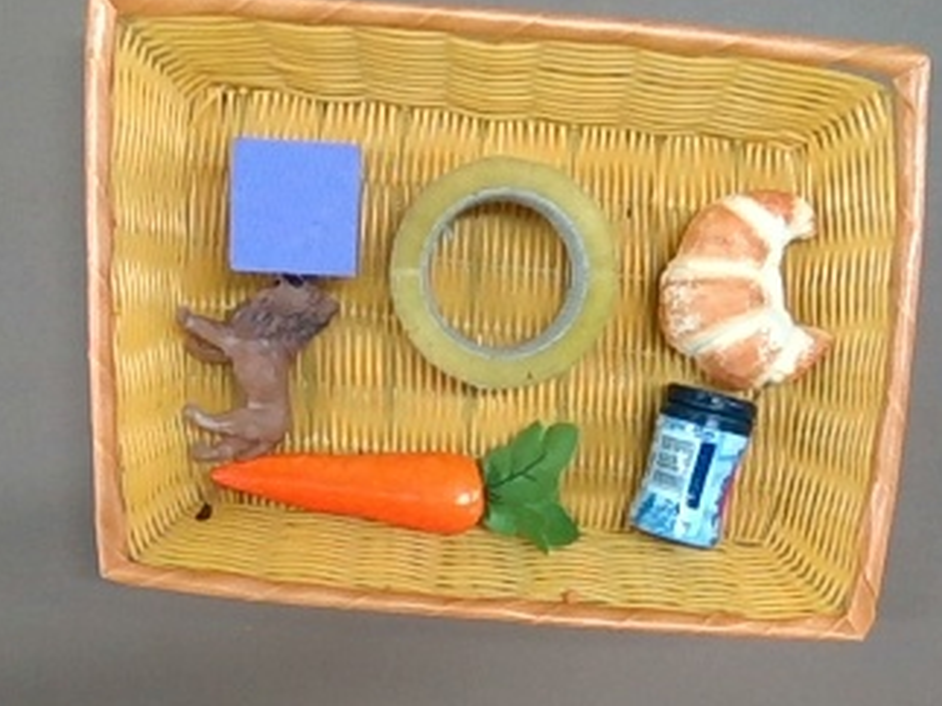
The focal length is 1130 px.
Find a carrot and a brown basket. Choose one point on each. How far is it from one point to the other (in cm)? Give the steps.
Carrot: pixel (438, 494), depth: about 58.2 cm
Brown basket: pixel (666, 121), depth: about 56.8 cm
Offset across the image: about 22.0 cm
Depth offset = 58.2 - 56.8 = 1.4 cm
Total distance = sqrt(offset across the image^2 + depth offset^2) = sqrt(22.0^2 + 1.4^2) = 22.0 cm
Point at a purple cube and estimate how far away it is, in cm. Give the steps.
Location: (290, 188)
Opposite edges: (296, 141), (296, 275)
Size in the image = 275 - 141 = 134 px
Physical size: about 6.1 cm
Distance from the camera = focal length * physical size / size in the image = 1130 * 6.1 / 134 = 51.4 cm
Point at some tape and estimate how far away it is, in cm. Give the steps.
Location: (538, 188)
Opposite edges: (504, 158), (504, 386)
Size in the image = 386 - 158 = 228 px
Physical size: about 11.3 cm
Distance from the camera = focal length * physical size / size in the image = 1130 * 11.3 / 228 = 56.0 cm
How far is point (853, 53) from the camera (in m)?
0.516
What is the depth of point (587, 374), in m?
0.602
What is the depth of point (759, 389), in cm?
60.1
